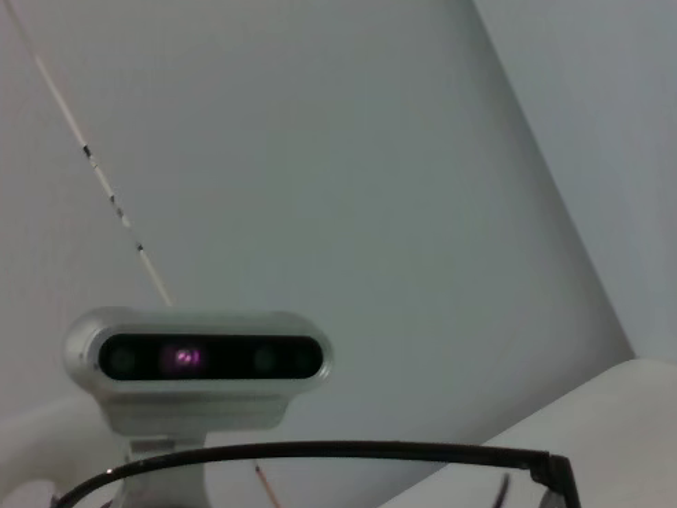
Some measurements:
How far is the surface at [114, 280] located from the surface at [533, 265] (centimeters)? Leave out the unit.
41
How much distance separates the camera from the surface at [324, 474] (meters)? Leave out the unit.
0.77
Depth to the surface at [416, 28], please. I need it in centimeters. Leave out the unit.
81
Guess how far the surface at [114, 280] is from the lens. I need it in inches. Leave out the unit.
29
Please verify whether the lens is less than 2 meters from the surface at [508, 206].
Yes.
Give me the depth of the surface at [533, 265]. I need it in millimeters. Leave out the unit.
836
